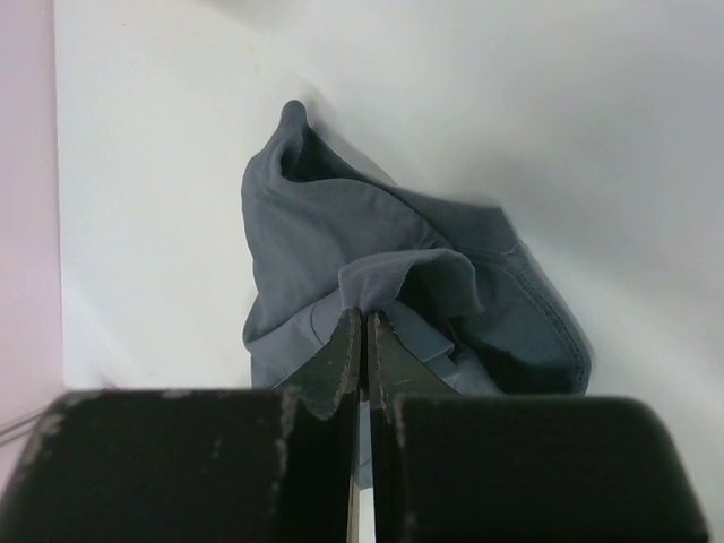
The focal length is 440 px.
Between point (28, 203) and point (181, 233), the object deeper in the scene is point (28, 203).
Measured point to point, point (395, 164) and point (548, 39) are 11cm apart.
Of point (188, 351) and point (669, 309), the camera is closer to point (669, 309).
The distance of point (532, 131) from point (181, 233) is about 37cm.
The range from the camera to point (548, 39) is 22cm.
